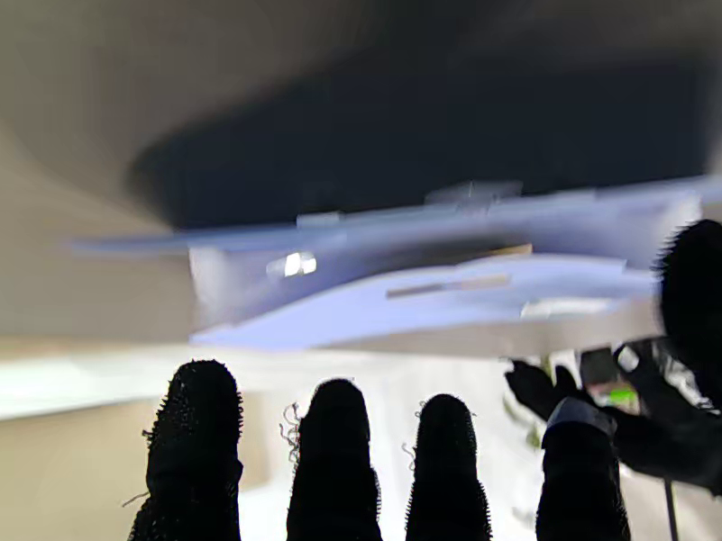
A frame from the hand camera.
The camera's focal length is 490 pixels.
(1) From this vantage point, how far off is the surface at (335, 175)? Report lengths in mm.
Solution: It's roughly 258 mm from the lens.
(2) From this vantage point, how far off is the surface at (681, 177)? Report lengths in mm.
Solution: It's roughly 271 mm from the lens.
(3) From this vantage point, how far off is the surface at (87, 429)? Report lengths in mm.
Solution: It's roughly 557 mm from the lens.
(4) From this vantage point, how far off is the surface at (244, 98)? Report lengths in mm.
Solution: It's roughly 202 mm from the lens.
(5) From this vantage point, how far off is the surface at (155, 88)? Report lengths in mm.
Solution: It's roughly 196 mm from the lens.
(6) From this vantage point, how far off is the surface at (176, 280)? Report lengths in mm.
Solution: It's roughly 391 mm from the lens.
